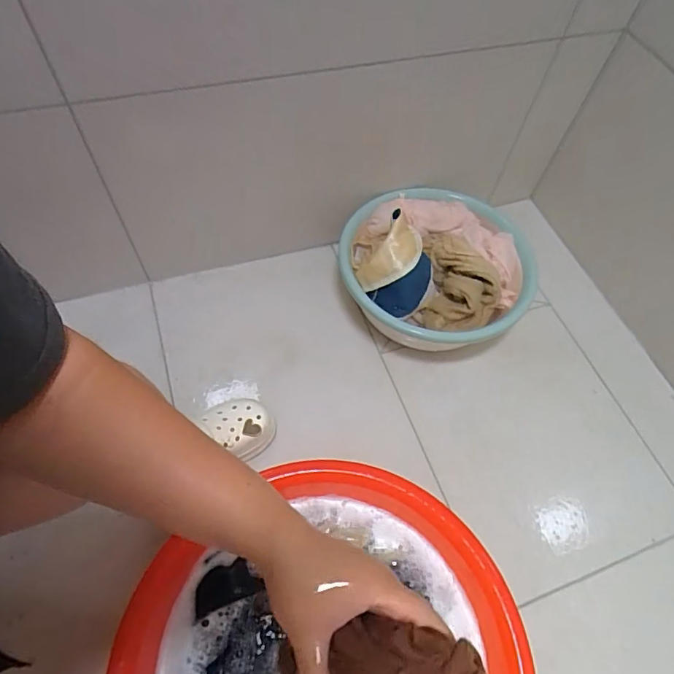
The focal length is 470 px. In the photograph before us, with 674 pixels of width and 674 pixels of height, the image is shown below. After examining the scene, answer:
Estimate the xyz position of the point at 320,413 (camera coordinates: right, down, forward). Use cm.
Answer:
(-3.4, 15.6, 96.0)

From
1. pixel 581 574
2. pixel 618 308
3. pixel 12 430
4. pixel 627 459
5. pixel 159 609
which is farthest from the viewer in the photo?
pixel 618 308

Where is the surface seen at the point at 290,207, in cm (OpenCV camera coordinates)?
(-10.3, -28.7, 104.0)

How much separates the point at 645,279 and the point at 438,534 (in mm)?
719

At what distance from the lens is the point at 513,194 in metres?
1.261

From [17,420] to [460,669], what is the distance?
0.285m

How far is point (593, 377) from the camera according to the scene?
100.4 cm

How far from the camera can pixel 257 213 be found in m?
1.062

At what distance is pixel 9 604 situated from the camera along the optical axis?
0.714m

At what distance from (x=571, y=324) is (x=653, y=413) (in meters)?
0.249

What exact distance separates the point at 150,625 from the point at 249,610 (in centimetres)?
12.0

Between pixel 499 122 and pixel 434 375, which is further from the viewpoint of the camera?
pixel 499 122

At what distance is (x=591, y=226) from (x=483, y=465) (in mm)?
594

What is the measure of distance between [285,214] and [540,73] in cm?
63.2

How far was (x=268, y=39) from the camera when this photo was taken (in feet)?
2.228

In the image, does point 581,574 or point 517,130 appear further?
point 517,130

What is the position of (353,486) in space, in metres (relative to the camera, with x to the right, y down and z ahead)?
(0.023, 0.206, 0.650)

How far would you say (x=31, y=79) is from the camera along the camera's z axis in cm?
66.3

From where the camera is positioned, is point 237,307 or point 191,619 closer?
point 191,619

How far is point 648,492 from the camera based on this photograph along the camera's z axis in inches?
34.65

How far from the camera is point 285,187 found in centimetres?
100.2

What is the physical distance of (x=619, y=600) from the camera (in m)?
0.773

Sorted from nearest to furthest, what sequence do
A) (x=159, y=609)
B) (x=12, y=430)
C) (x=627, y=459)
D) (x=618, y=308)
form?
(x=12, y=430), (x=159, y=609), (x=627, y=459), (x=618, y=308)
